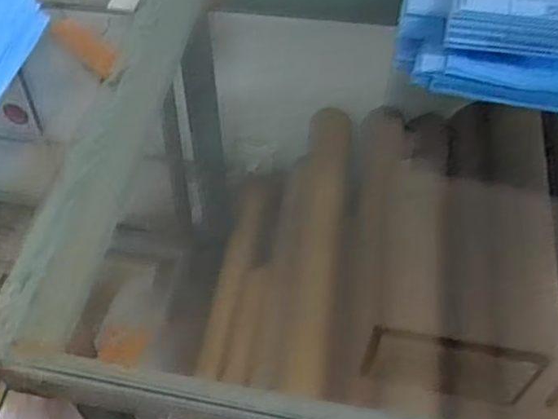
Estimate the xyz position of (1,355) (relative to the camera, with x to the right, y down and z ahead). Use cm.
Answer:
(-27.5, 14.4, 61.0)

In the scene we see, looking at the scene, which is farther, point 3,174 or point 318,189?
point 3,174

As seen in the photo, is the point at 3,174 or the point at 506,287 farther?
the point at 3,174

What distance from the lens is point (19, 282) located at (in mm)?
653

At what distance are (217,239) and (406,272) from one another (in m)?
0.485

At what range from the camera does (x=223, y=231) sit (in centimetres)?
147.1

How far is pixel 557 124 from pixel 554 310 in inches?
14.71

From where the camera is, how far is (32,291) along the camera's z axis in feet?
2.125

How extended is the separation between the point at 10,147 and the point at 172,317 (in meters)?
0.742

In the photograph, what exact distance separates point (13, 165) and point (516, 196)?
1.357 metres

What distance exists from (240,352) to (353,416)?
0.633 meters

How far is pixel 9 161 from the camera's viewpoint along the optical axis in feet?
6.046

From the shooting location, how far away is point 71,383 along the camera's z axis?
1.978 ft

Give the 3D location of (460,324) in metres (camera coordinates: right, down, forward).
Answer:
(0.281, 0.181, 1.045)

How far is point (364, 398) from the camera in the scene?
0.964 metres

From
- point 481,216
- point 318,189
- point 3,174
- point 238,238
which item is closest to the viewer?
point 481,216

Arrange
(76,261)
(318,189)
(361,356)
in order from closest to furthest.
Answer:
1. (76,261)
2. (361,356)
3. (318,189)

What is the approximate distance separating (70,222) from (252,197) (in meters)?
0.856

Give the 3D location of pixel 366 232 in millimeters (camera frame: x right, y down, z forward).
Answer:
(159, 45, 1236)

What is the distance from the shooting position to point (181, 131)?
135.4 centimetres

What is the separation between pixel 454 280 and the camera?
3.590ft

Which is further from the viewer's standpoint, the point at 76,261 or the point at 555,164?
the point at 555,164

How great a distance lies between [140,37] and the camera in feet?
3.092
